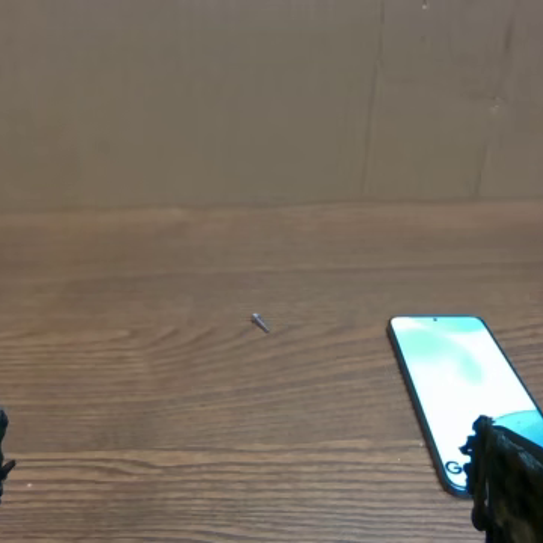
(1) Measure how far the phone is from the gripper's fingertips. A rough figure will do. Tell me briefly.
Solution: Straight-line range from the fingertips to the phone: 28 centimeters.
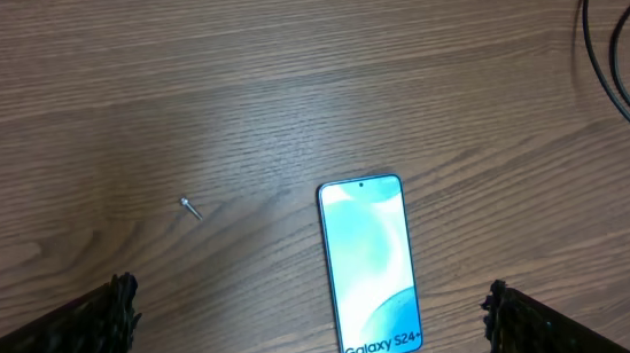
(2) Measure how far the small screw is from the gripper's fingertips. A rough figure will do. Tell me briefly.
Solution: Straight-line range from the fingertips to the small screw: 22 centimeters.
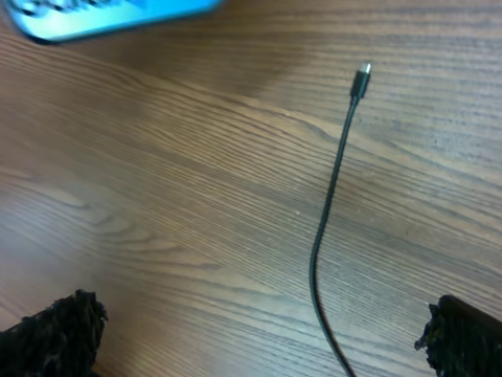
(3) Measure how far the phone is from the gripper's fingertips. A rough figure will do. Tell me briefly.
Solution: Straight-line range from the fingertips to the phone: 12 centimeters.
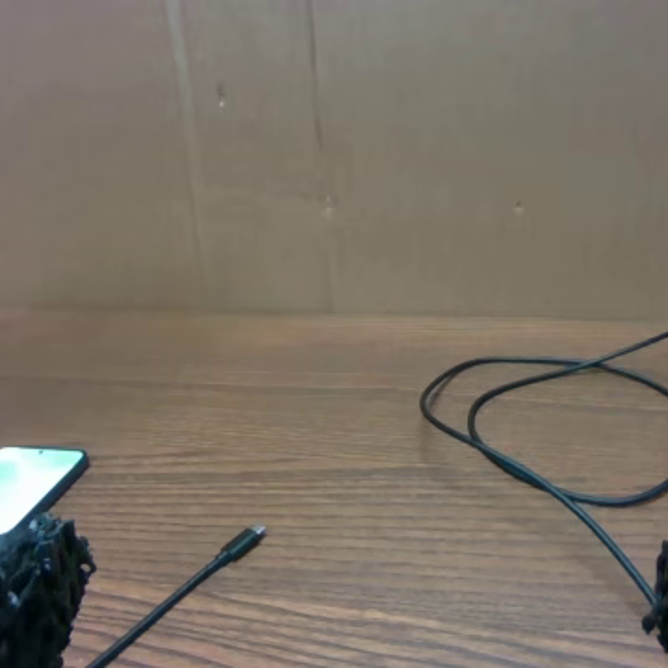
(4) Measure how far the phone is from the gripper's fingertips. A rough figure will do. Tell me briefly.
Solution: Straight-line range from the fingertips to the phone: 40 centimeters.
